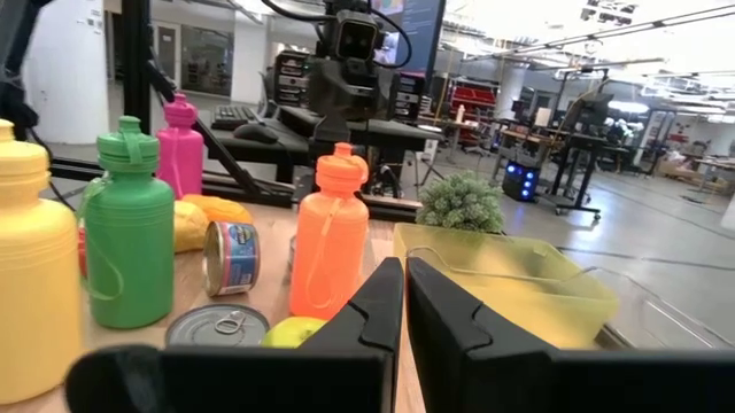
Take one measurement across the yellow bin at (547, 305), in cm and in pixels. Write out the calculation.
Actual size ≈ 25.2 cm
Edge pixels: (433, 227), (602, 324)
Size in pixels = √((602 - 433)² + (324 - 227)²) = 195 px
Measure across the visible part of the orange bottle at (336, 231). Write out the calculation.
Actual size ≈ 6.6 cm
Edge pixels: (298, 227), (365, 235)
Size in pixels = √((365 - 298)² + (235 - 227)²) = 67 px
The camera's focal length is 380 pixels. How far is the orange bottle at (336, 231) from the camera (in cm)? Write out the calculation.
Distance = focal length · actual size / size in pixels = 380 · 6.6 / 67 = 37.4 cm
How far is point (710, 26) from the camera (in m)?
4.694
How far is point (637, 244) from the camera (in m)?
3.744
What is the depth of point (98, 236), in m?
0.318
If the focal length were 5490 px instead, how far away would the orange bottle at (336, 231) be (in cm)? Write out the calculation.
Distance = focal length · actual size / size in pixels = 5490 · 6.6 / 67 = 540.8 cm
